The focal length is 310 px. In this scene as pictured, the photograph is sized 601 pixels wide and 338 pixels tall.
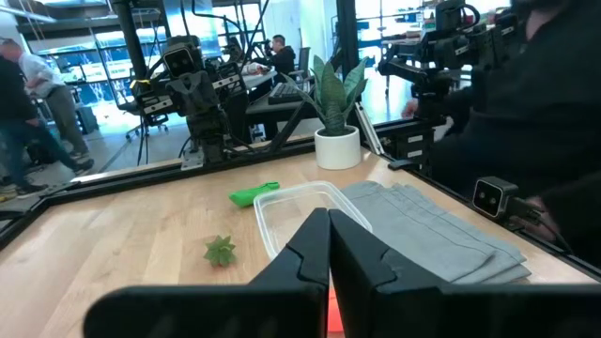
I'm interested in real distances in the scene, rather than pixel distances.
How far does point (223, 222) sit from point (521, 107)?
53.8 centimetres

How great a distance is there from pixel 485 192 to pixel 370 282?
424mm

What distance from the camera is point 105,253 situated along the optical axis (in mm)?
457

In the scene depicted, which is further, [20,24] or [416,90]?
[20,24]

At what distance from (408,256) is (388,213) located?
0.323 feet

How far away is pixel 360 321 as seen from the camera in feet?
0.229

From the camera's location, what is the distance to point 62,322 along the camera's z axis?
33.7 centimetres

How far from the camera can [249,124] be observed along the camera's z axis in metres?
1.114

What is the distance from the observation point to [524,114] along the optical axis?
1.657ft

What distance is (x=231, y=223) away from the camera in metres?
0.495

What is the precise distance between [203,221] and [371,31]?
3.883 meters

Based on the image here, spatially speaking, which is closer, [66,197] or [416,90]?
[66,197]

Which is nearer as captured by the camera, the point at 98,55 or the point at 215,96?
the point at 215,96

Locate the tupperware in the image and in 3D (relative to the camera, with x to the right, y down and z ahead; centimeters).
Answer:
[291, 211], at (-1.8, 6.2, 47.7)

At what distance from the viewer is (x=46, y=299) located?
0.378 m

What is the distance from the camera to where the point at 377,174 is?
1.999 feet

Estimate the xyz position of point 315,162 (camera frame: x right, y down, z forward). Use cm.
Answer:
(2.8, -2.1, 70.8)

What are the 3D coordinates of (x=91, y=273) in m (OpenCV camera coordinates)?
(-0.291, 0.140, 0.414)
